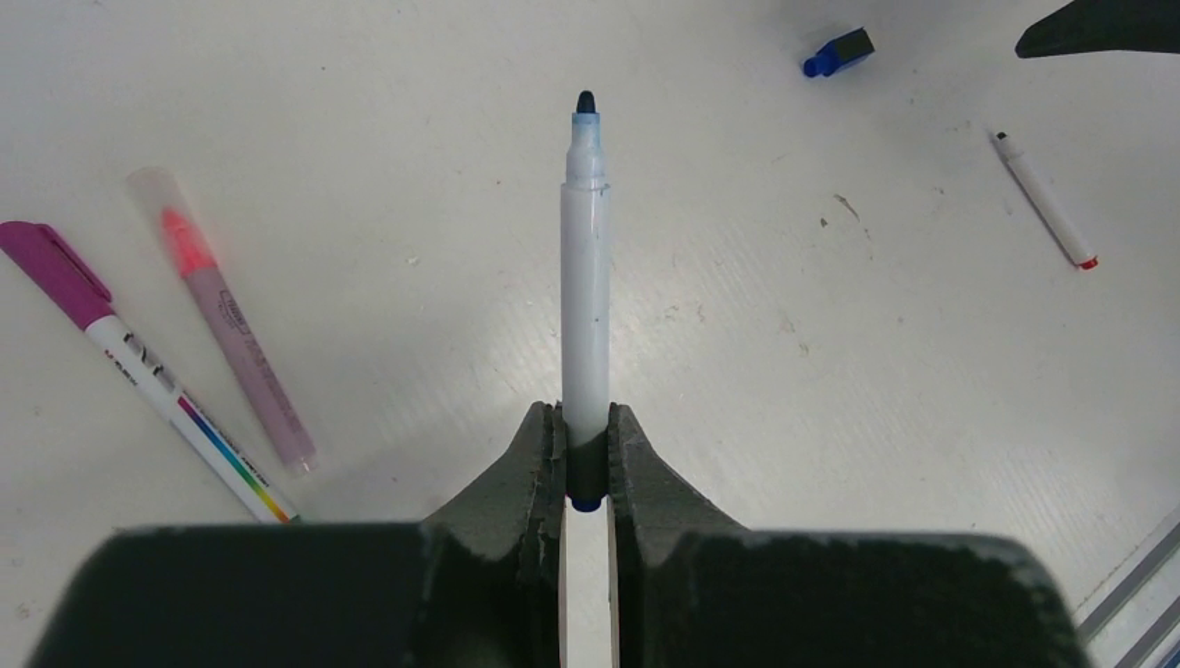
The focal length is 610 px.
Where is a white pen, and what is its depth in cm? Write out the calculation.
Location: (1047, 205)
Opposite edges: (997, 134), (1090, 268)
Size in the image = √((1090 − 997)² + (268 − 134)²) = 163 px
Actual size ≈ 8.6 cm
Depth = focal length × actual size / size in the image = 610 × 8.6 / 163 = 32.2 cm
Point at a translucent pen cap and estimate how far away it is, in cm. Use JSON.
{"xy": [153, 187], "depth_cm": 21.3}
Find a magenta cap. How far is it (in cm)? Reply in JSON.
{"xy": [35, 244], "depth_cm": 19.6}
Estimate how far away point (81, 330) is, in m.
0.20
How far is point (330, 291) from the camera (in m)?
0.23
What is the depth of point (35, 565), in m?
0.20
